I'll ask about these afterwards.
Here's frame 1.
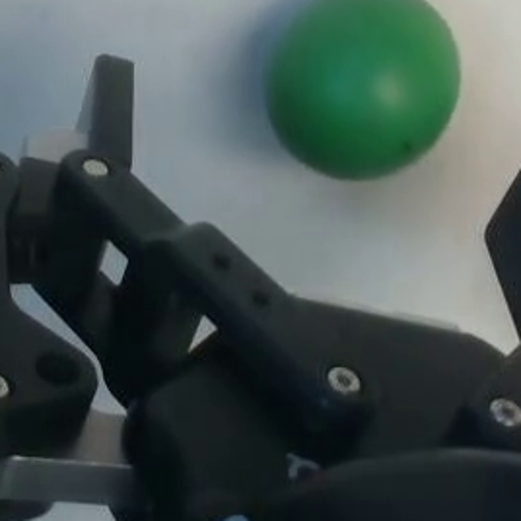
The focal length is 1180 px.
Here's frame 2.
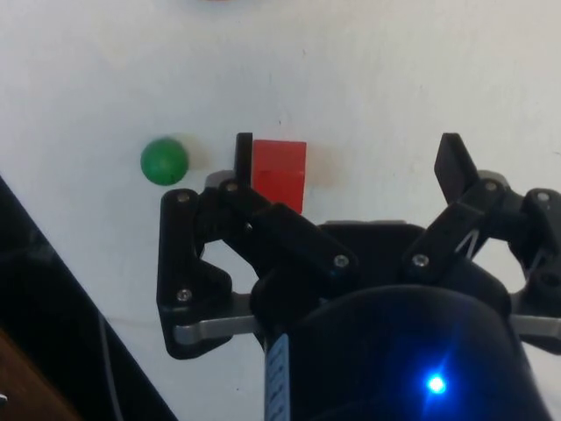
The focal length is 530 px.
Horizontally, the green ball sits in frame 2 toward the left.
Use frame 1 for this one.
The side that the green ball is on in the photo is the right.
